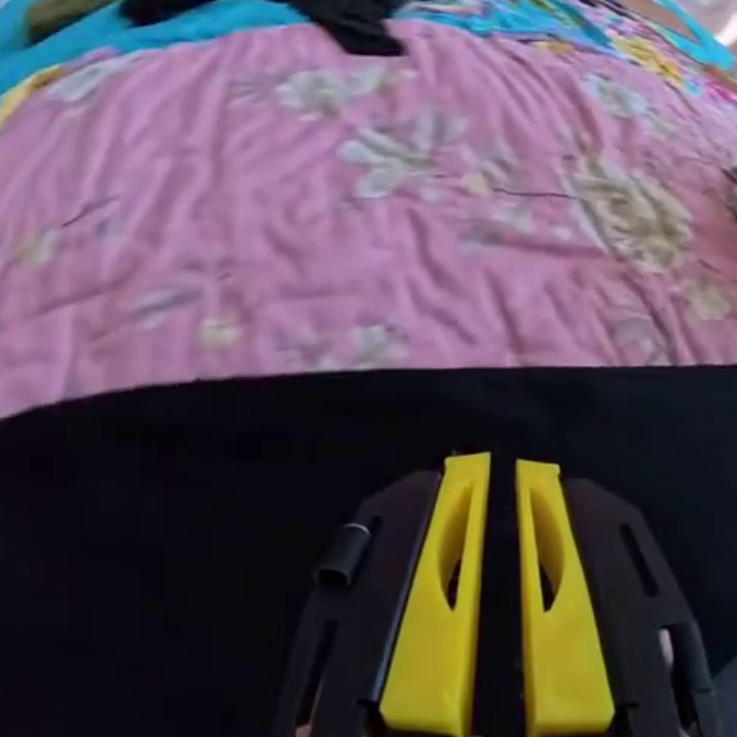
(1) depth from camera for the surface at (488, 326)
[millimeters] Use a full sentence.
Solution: From where the picture was taken, the surface at (488, 326) is about 372 mm away.
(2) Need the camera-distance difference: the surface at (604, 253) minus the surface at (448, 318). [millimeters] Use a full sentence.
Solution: Compared with the surface at (448, 318), the surface at (604, 253) is farther from the lens by 62 mm.
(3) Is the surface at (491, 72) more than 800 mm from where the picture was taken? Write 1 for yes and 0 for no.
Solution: 0
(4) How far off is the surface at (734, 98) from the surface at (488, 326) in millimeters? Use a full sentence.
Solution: Measured in 3D, the distance from the surface at (488, 326) to the surface at (734, 98) is 1204 mm.
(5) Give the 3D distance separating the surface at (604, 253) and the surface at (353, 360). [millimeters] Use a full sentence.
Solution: The 3D distance between the surface at (604, 253) and the surface at (353, 360) comes to 312 mm.
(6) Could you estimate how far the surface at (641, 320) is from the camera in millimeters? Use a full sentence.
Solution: The scene depth at the surface at (641, 320) is 394 mm.
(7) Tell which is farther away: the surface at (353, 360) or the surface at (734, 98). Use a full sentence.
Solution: Out of the surface at (353, 360) and the surface at (734, 98), the one further from the camera is the surface at (734, 98).
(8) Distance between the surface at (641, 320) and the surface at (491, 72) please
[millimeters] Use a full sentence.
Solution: Measured in 3D, the distance from the surface at (641, 320) to the surface at (491, 72) is 443 mm.
